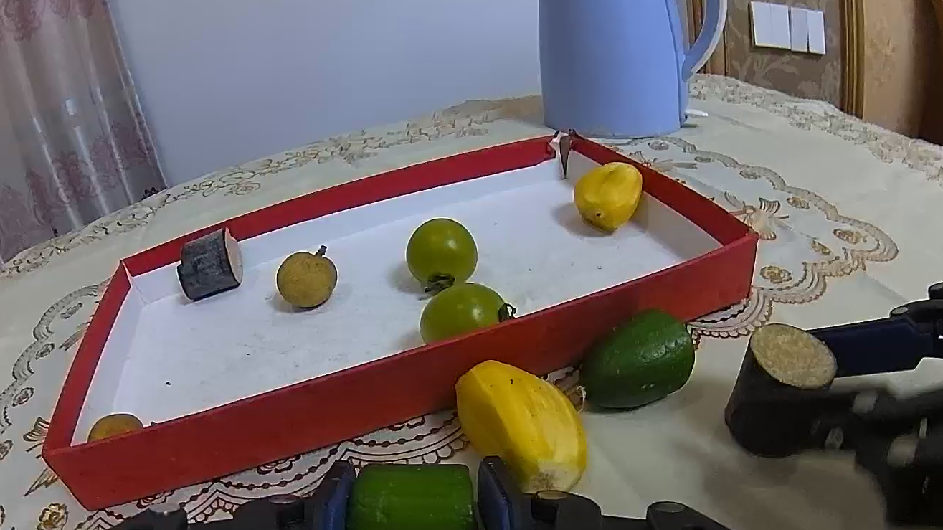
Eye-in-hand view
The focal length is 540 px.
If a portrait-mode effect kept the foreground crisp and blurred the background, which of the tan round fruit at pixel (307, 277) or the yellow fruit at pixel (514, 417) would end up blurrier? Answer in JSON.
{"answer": "the tan round fruit"}

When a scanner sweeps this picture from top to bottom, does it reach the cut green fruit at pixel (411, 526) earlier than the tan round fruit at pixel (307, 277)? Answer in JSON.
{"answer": "no"}

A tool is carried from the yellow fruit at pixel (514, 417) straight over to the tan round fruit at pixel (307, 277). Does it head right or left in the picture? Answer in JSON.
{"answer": "left"}

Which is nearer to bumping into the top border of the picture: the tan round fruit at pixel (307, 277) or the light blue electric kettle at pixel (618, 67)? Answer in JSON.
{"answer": "the light blue electric kettle"}

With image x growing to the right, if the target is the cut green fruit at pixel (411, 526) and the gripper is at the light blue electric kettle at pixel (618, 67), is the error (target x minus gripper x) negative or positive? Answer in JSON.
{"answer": "negative"}

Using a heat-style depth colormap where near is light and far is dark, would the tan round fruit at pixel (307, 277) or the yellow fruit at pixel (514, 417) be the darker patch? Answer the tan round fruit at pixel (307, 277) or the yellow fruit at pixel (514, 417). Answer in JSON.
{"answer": "the tan round fruit"}

